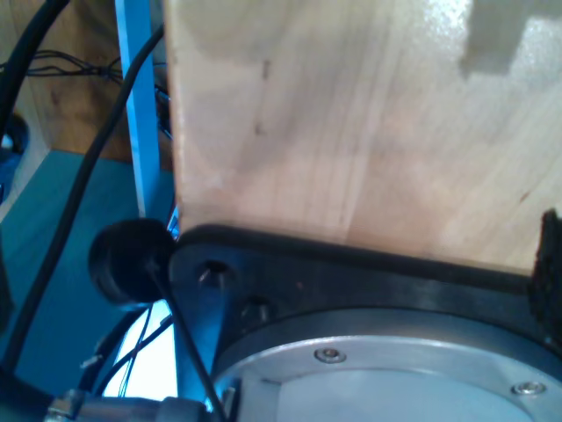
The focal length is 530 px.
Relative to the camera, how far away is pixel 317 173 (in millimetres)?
119

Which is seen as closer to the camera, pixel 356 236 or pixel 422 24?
pixel 422 24

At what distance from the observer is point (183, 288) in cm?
14.6

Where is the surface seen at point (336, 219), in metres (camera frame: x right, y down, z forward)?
(0.014, 0.001, 0.129)

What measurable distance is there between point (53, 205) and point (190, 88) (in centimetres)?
109.0

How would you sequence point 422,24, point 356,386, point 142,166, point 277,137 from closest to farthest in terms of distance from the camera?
point 422,24 < point 277,137 < point 356,386 < point 142,166

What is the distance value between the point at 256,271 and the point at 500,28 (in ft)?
0.255

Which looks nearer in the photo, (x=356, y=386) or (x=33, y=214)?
(x=356, y=386)

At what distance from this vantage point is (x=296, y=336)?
140mm

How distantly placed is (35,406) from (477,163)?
138 mm

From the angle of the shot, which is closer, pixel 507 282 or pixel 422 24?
pixel 422 24

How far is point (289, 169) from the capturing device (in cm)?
11.9

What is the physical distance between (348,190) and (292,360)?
0.054 m

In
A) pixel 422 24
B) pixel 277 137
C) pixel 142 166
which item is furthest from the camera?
pixel 142 166

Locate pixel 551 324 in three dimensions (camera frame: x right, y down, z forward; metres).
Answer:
(0.063, 0.025, 0.125)

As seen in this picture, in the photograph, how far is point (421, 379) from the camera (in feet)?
0.458

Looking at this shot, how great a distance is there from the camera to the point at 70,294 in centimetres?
100.5

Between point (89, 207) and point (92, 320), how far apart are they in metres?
0.238

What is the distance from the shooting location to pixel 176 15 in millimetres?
97

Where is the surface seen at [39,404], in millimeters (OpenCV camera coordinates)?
(-70, 56, 158)

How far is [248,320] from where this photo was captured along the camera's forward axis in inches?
5.95

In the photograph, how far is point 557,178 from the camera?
11.3 cm

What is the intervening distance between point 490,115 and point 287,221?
5.1 centimetres
